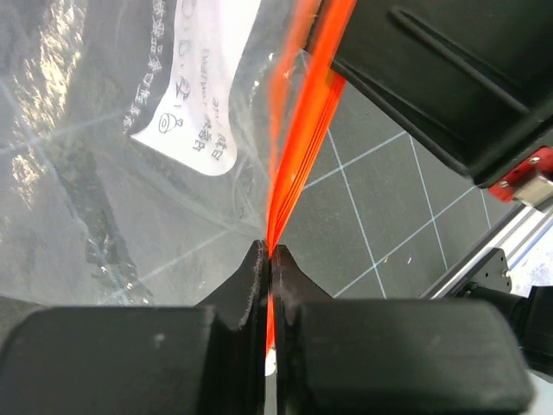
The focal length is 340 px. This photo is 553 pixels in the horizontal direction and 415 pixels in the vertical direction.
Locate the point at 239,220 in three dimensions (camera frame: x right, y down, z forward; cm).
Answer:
(-3.0, 0.9, 27.2)

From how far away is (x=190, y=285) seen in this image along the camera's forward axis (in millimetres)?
253

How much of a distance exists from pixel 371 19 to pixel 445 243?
1.191 feet

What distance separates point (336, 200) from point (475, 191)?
0.233m

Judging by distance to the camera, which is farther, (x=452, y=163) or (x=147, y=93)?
(x=147, y=93)

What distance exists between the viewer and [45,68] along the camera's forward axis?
0.668 feet

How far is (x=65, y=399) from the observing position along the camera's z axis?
0.095ft

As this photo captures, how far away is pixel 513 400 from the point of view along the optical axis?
0.093 feet

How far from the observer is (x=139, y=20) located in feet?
0.749

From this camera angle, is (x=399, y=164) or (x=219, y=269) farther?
(x=399, y=164)

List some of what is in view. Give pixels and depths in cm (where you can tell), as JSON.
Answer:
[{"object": "white label", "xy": [202, 78], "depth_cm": 25.7}, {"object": "zipper", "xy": [302, 130]}]

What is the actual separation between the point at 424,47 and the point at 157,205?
19.4 centimetres

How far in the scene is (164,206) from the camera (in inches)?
9.52

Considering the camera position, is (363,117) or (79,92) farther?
(363,117)

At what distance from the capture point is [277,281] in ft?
0.339

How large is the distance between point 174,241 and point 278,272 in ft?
0.505

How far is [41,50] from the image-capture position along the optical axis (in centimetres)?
20.2

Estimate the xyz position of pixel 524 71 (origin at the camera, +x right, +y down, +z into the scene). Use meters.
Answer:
(0.071, -0.040, 0.096)
